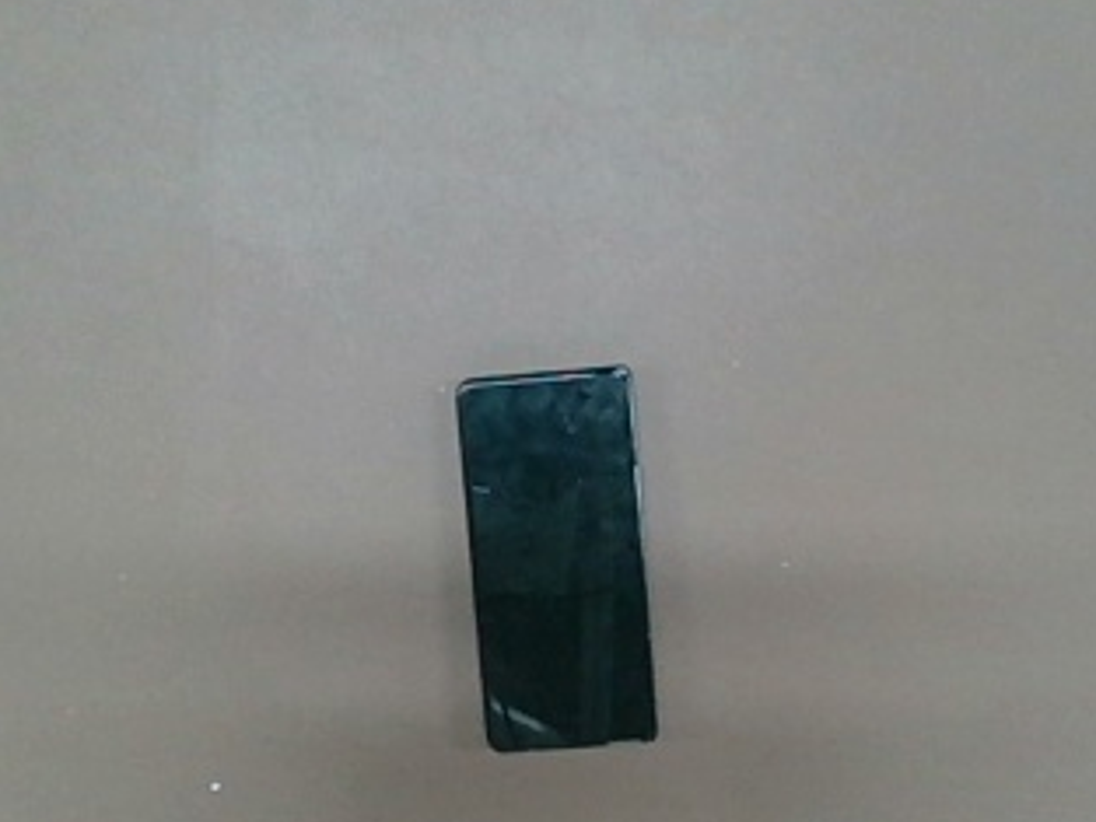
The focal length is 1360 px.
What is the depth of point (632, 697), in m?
0.563
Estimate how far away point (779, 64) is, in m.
0.547
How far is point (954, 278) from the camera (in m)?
0.555
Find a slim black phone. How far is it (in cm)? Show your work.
Location: (551, 470)
Endpoints: (542, 376), (572, 745)
Apparent size = sqrt((572 - 542)^2 + (745 - 376)^2) = 370 px
True size ≈ 15.4 cm
Distance = focal length * true size / apparent size = 1360 * 15.4 / 370 = 56.6 cm
